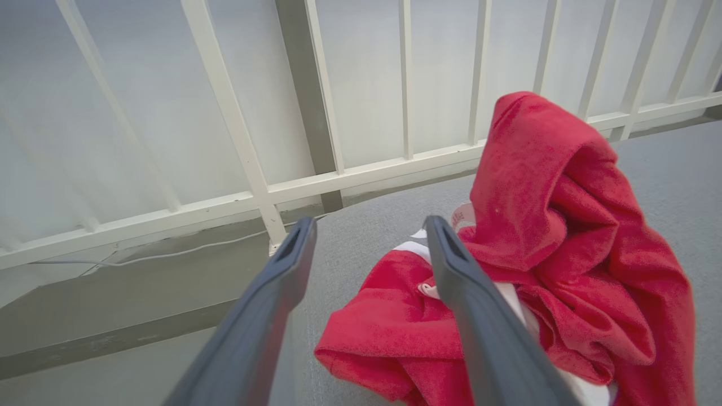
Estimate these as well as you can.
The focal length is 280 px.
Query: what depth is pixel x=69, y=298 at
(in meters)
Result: About 0.617 meters.
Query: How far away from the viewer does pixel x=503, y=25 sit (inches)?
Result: About 26.1 inches.
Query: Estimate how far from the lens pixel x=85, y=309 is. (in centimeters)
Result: About 59.1 centimeters.
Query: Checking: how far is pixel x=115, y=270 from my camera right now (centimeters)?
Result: About 67.8 centimeters.
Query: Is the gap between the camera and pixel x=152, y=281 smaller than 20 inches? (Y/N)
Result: N.
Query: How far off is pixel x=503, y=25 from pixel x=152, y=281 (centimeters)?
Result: About 105.6 centimeters.
